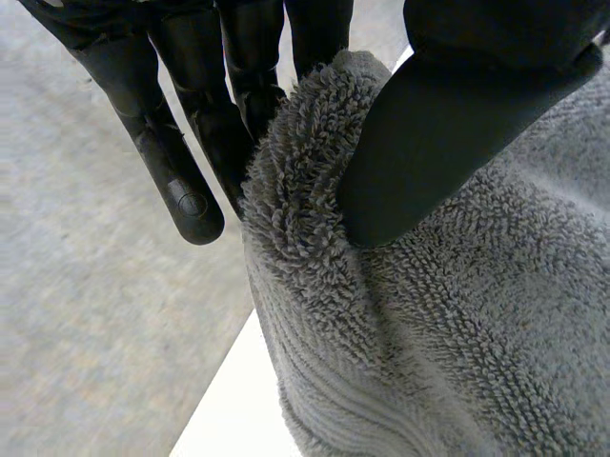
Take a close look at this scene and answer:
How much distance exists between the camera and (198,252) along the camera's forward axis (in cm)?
63.6

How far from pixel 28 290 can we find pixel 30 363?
100 mm

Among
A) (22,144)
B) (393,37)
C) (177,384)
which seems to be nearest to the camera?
(22,144)

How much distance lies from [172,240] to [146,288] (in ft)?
0.286

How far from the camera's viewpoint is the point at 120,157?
57.5 centimetres

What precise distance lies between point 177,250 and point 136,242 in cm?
6.4

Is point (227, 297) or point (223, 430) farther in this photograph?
point (227, 297)

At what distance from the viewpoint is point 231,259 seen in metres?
0.665

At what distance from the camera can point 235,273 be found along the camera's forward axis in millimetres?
668

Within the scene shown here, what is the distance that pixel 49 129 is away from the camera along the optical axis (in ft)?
1.733

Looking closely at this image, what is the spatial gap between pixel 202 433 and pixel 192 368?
104 millimetres

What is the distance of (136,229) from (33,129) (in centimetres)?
19.4

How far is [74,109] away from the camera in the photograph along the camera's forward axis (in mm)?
545

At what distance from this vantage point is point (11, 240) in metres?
0.505

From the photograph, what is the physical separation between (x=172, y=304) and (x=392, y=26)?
0.786m

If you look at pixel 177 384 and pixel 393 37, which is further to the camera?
pixel 393 37

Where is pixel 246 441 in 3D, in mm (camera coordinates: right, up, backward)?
(-76, -269, -475)

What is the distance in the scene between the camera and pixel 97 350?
55.5cm

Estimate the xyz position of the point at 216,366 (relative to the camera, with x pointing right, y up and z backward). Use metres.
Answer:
(-0.154, -0.233, -0.644)

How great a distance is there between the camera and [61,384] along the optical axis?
1.741 ft

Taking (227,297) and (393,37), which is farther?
(393,37)

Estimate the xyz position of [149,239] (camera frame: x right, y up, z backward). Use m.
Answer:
(-0.250, -0.012, -0.595)

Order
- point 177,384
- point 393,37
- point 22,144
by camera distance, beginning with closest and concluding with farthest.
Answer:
point 22,144
point 177,384
point 393,37
